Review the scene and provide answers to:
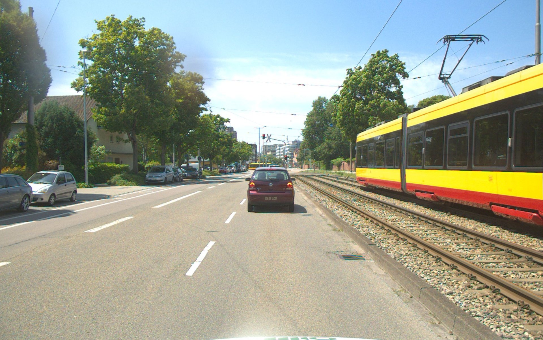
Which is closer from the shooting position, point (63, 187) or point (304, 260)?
point (304, 260)

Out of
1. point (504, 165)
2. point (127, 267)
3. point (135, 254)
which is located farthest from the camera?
point (504, 165)

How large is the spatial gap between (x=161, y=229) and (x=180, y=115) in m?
44.5

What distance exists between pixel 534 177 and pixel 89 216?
1275 cm

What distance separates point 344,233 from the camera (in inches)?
423

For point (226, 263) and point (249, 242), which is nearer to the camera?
point (226, 263)

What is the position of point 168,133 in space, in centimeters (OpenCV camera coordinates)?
(-1249, -372, 5295)

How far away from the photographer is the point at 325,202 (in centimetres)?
1880

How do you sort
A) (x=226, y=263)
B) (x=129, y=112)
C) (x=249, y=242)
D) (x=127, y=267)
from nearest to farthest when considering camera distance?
1. (x=127, y=267)
2. (x=226, y=263)
3. (x=249, y=242)
4. (x=129, y=112)

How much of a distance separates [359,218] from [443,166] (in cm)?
323

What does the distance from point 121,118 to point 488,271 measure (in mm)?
37388

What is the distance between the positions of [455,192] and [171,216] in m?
8.56

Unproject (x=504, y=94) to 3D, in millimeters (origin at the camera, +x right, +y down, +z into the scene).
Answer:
(5317, -1600, 10606)

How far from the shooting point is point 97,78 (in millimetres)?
39997

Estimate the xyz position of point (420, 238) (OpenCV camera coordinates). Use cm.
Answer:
(314, 146, 989)

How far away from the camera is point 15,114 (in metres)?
27.2

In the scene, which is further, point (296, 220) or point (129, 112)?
point (129, 112)

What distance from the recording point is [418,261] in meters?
7.42

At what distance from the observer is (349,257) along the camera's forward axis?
8098mm

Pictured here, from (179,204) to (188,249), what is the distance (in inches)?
394

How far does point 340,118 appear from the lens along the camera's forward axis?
63948 millimetres

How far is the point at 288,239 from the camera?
972cm

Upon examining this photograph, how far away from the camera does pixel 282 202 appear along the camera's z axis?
14.8 m
